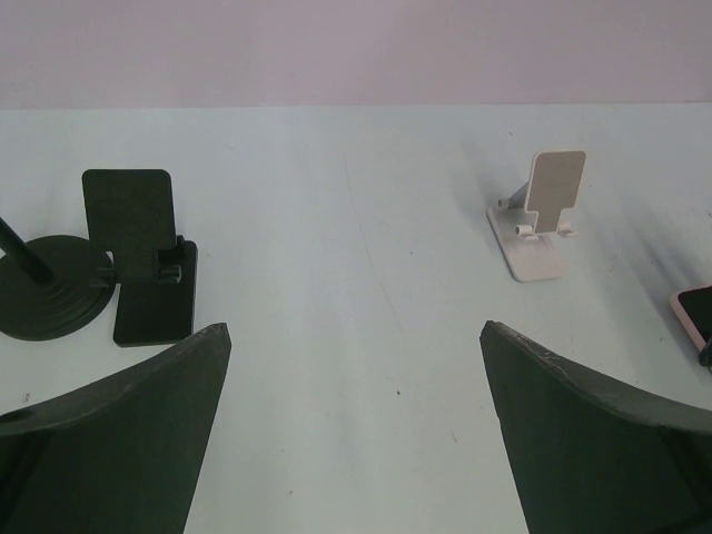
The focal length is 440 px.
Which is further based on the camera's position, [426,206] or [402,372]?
[426,206]

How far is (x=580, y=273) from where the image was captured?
1.694 ft

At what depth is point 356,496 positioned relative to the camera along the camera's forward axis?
1.192ft

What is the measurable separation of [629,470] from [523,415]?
0.044m

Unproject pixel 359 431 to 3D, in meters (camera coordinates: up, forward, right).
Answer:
(-0.145, 0.391, 0.000)

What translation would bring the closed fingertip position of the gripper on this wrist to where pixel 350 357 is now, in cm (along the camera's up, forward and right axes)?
(-6.8, 27.7, -0.7)

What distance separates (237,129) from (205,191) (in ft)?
0.368

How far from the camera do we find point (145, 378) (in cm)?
9.4

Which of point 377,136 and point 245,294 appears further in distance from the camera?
point 377,136

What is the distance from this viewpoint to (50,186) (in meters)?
0.486

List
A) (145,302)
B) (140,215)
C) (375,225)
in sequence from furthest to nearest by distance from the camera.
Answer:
(375,225) → (145,302) → (140,215)

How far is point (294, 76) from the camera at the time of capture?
1.831ft

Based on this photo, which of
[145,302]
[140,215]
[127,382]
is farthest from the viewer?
[145,302]

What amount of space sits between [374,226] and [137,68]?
33.9 cm

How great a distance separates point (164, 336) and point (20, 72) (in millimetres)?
366

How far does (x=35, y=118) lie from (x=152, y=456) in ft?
1.999

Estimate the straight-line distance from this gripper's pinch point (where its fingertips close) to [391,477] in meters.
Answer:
0.279

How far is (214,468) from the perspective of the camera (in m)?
0.361

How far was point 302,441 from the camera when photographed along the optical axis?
381mm

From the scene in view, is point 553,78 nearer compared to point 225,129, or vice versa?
point 225,129

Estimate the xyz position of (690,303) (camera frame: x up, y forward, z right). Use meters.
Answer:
(-0.038, 0.505, 0.388)

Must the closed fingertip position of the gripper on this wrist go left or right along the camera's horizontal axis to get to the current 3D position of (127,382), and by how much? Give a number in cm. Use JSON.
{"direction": "left", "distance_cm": 4.8}

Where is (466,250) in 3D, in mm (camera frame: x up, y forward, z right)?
(23, 513, 126)

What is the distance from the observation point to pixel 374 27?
519 millimetres

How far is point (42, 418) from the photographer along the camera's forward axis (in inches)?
2.80

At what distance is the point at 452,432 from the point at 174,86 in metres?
0.515

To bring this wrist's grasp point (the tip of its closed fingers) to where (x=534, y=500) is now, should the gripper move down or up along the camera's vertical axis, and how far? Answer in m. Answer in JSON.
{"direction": "down", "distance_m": 0.038}
